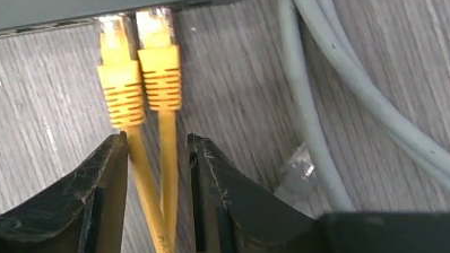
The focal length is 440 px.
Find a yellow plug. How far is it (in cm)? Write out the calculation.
Location: (120, 72)
Endpoints: (100, 75), (139, 67)
Size in pixels = sqrt((139 - 100)**2 + (75 - 67)**2) = 40 px
True size ~ 1.3 cm
Distance from the camera = focal length * true size / size in pixels = 440 * 1.3 / 40 = 14.3 cm
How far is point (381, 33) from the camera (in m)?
0.154
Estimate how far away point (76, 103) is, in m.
0.168
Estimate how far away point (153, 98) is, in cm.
15.0
